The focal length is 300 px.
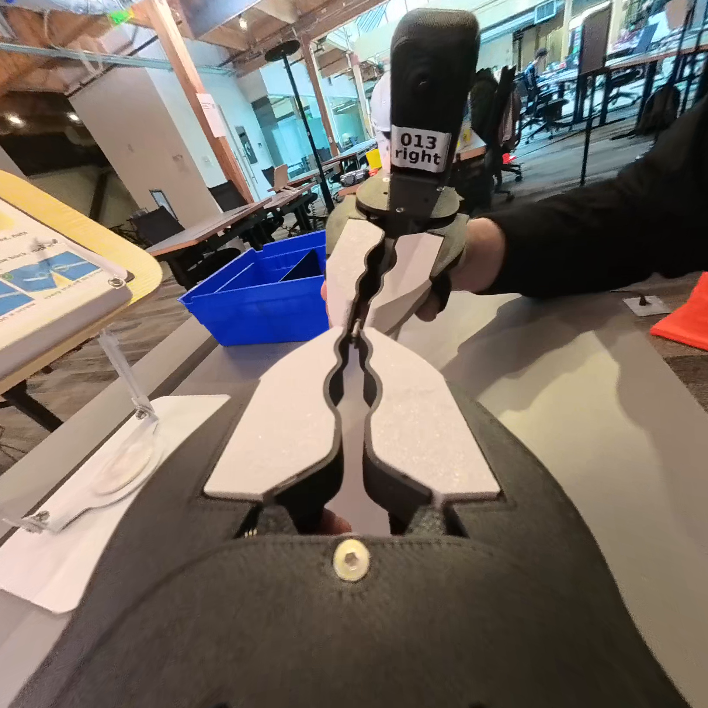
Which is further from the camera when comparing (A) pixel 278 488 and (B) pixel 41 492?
(B) pixel 41 492

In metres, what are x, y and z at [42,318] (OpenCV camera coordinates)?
(-0.246, -0.028, 0.234)

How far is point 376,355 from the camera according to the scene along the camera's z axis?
0.346 ft

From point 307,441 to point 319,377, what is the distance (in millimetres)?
26

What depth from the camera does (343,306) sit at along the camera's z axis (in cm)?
15.5

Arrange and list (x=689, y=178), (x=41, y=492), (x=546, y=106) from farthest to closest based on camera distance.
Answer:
1. (x=546, y=106)
2. (x=41, y=492)
3. (x=689, y=178)

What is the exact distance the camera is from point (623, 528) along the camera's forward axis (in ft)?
0.562

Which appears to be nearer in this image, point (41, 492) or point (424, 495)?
point (424, 495)

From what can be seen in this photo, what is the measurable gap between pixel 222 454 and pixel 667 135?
1.500 feet

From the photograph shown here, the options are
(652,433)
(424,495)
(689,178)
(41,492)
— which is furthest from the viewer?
(41,492)

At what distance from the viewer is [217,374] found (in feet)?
1.472

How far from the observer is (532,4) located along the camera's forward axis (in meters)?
4.802

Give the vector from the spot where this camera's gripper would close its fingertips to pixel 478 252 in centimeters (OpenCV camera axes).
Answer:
(11.5, -8.3, 13.3)

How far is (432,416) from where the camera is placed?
8.1cm

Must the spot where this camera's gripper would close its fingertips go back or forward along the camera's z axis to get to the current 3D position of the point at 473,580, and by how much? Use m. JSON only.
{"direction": "back", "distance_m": 0.096}

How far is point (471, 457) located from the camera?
70mm

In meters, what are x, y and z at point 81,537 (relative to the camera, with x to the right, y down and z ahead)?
(-0.253, 0.171, 0.276)

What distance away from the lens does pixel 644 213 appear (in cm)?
29.4

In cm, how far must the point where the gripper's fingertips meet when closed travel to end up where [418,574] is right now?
10.6

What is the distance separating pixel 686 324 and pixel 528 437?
56.99 inches

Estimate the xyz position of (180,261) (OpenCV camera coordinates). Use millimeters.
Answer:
(-1348, -715, 2307)

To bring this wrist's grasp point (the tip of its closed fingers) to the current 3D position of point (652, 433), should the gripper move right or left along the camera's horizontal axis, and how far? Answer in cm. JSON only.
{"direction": "right", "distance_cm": 20.8}

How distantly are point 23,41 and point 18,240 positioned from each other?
610.1cm

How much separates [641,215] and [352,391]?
34.0cm

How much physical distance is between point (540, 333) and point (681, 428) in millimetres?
137

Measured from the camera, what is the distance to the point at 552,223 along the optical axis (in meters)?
0.296

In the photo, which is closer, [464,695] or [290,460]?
[464,695]
